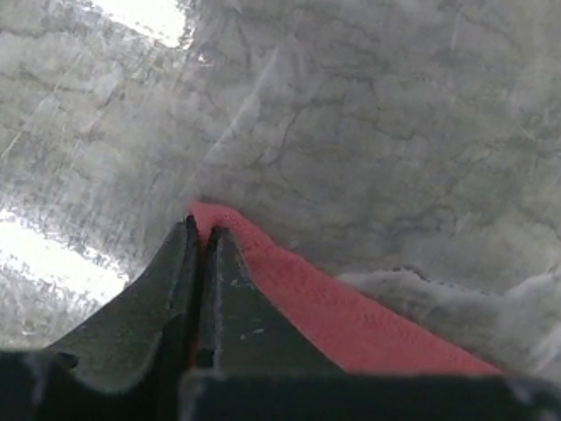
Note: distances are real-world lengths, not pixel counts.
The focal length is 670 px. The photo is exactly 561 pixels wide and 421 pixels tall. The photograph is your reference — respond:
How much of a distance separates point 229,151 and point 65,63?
0.042 m

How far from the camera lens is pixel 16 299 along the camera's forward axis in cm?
15.8

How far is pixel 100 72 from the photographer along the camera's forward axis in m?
0.146

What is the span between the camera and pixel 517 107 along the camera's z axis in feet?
0.500

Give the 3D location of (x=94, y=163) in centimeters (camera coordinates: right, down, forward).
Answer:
(-4.3, -1.1, 15.1)

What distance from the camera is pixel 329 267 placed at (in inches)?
6.30

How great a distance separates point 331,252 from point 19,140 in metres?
0.077

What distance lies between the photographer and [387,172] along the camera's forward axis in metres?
0.155

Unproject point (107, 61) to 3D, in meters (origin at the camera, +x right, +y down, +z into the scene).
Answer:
(-0.039, -0.033, 0.145)

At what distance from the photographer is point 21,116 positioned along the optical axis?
147mm

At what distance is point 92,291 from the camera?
0.159m

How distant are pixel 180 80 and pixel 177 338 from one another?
0.076 metres

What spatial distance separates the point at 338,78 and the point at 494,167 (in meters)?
0.042

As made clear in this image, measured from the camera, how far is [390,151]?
15.4 cm

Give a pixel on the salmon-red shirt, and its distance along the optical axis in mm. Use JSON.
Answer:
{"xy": [373, 328], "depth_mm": 163}
